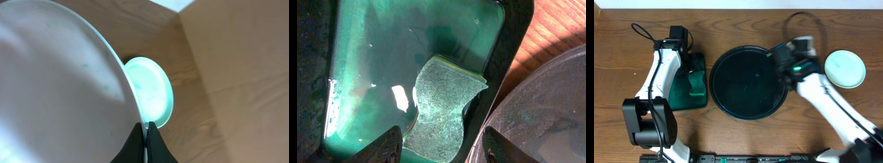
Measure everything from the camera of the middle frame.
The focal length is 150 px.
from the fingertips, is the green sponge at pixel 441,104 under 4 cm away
No.
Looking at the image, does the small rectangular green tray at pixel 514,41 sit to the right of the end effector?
Yes.
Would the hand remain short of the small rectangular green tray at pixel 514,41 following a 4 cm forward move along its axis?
Yes.
